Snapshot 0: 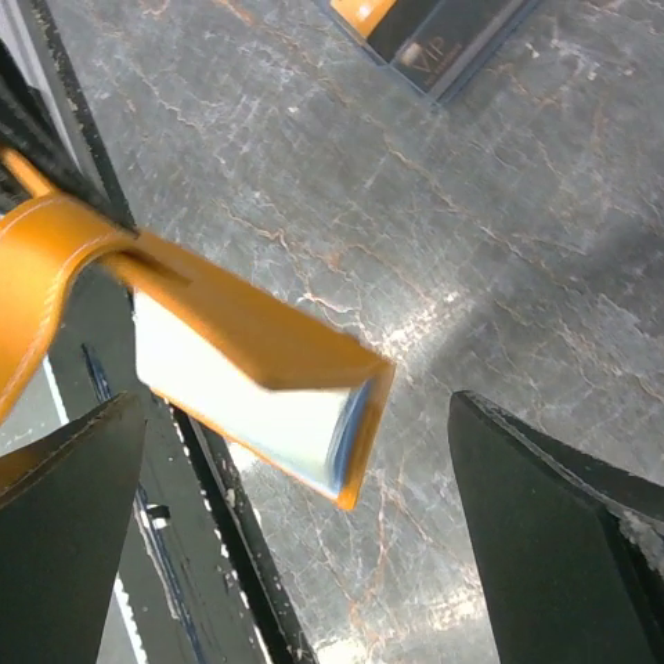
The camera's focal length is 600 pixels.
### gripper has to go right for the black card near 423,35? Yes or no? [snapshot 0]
Yes

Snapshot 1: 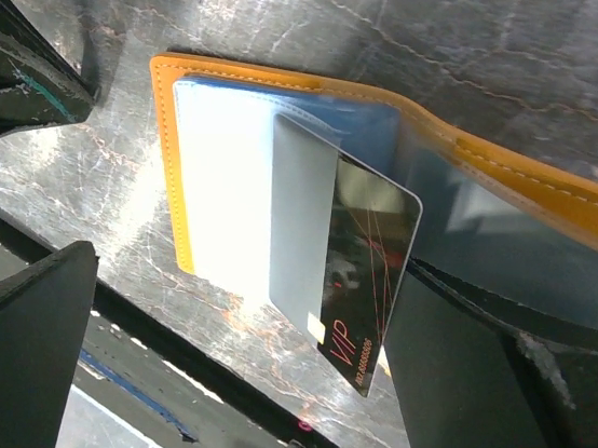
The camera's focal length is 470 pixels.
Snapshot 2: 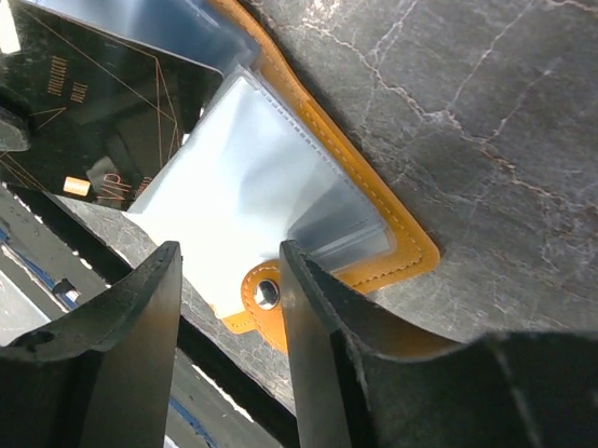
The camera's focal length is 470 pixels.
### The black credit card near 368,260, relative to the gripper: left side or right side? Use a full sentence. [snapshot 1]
The black credit card near 368,260 is positioned to the gripper's right.

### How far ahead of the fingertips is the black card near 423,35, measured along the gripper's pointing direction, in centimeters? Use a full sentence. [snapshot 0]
The fingertips would come level with the black card near 423,35 after a forward move of 23.7 centimeters.

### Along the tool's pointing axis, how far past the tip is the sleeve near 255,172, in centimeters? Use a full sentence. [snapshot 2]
The axial distance from the jaws to the sleeve near 255,172 is 1.2 centimeters.

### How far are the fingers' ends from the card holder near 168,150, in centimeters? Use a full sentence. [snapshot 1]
Measured at the fingertips, my distance to the card holder near 168,150 is 5.0 centimeters.

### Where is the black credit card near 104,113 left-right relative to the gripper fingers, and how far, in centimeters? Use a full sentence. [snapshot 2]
To be in line with the black credit card near 104,113, the fingertips should slide 3.7 centimeters left.

